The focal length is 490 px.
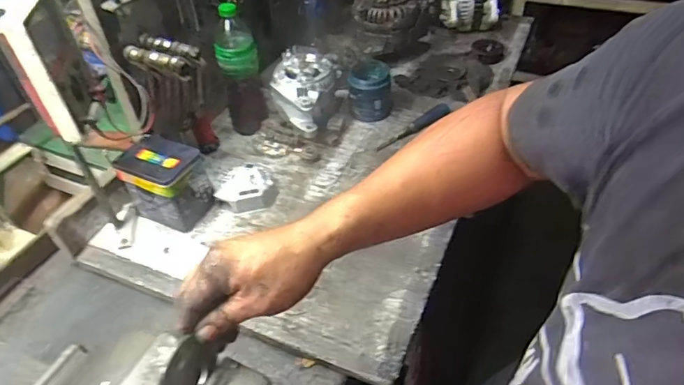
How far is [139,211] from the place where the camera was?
916 millimetres

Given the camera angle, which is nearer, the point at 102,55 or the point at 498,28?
the point at 102,55

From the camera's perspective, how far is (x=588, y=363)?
1.000ft

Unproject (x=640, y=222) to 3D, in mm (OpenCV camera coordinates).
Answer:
(159, 16, 263)

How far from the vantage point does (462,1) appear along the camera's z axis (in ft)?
4.126

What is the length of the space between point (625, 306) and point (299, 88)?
2.586 feet

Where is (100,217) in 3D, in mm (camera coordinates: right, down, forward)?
(-435, 46, 884)

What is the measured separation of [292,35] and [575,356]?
46.05 inches

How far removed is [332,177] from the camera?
0.969 m

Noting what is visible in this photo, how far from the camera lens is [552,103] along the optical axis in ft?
1.210

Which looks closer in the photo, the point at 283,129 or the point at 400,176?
the point at 400,176

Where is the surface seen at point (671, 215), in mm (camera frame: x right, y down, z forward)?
(164, 12, 245)

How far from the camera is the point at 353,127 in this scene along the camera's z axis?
42.00 inches

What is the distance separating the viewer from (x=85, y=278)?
2.890 feet

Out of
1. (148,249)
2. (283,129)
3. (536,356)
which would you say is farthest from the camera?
(283,129)

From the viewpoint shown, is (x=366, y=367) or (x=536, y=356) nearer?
(x=536, y=356)

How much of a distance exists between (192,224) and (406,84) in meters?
0.597

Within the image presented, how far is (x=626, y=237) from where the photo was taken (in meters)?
0.273

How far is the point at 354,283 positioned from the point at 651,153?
569mm

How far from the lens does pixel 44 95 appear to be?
24.95 inches

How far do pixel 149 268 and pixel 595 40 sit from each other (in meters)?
1.889

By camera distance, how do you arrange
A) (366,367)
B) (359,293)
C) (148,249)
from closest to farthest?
(366,367), (359,293), (148,249)

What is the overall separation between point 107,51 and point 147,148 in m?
0.168
